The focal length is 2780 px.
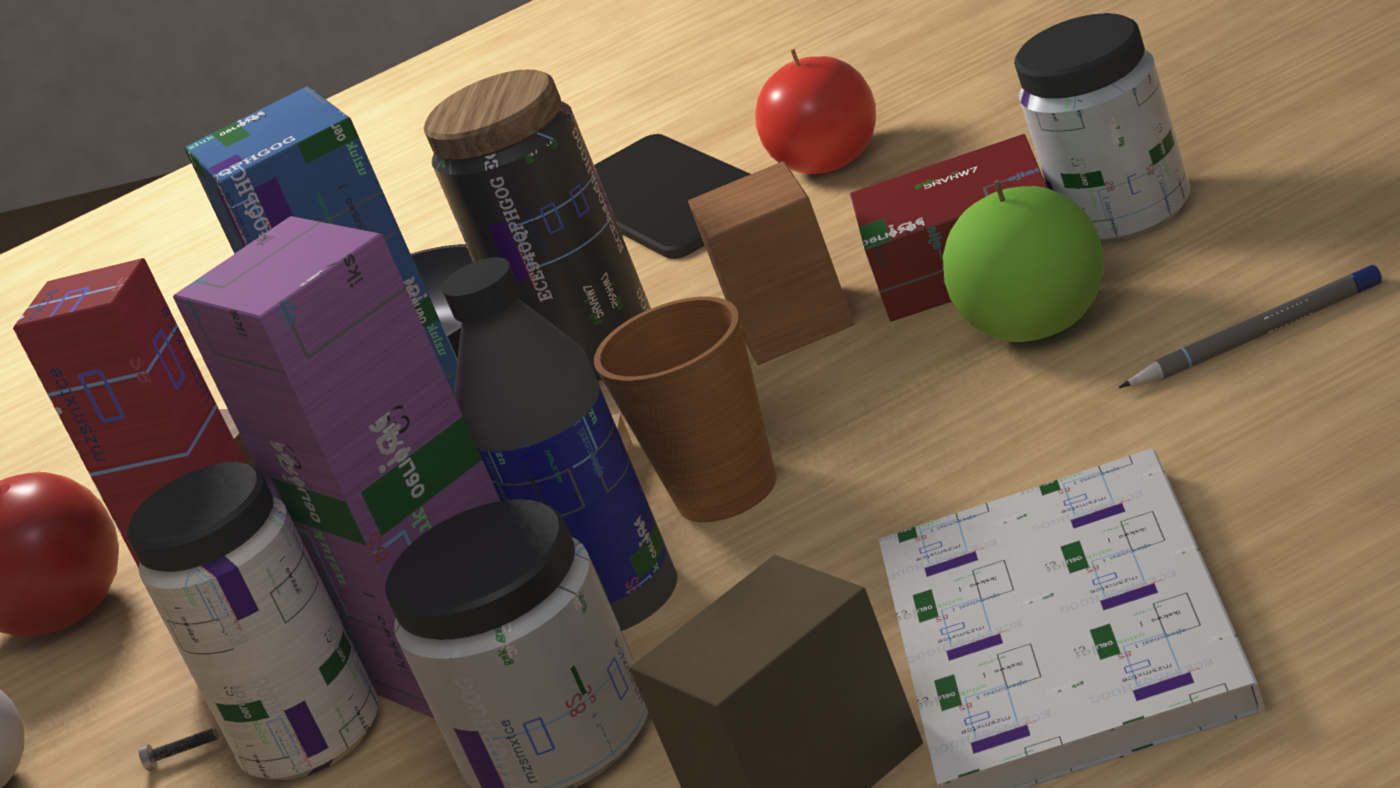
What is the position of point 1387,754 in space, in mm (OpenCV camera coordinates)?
(239, 125, 964)

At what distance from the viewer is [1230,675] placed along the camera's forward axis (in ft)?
3.306

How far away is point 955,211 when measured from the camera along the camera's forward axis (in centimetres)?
134.0

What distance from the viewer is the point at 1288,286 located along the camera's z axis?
4.132 ft

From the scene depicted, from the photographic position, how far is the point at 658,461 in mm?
1242

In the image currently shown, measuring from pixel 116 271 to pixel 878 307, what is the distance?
1.248ft

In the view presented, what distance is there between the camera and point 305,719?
46.01 inches

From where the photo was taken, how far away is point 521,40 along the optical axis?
188.7cm

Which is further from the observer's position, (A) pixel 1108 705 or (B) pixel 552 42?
(B) pixel 552 42

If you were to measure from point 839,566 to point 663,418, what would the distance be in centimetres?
10.4

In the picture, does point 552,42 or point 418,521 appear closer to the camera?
point 418,521

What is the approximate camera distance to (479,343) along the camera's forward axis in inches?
45.27

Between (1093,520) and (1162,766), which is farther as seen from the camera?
(1093,520)

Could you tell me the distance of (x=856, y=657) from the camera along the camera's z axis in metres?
1.029

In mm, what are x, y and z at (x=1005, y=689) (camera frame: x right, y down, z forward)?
(115, 111, 1047)

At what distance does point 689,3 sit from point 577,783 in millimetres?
841

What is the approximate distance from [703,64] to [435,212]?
197 mm
